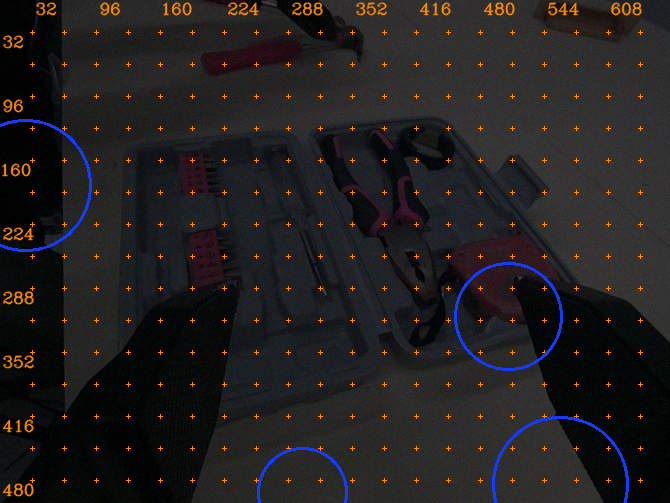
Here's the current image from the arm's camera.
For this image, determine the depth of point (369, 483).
7.0 inches.
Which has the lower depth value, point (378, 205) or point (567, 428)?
Point (567, 428).
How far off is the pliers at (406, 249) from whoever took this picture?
9.8 inches.
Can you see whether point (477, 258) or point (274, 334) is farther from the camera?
Point (477, 258).
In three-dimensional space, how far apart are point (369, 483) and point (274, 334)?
3.2 inches.
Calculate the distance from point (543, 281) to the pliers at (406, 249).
6.3 inches.
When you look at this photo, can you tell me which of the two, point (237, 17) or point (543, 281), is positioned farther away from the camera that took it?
Point (237, 17).
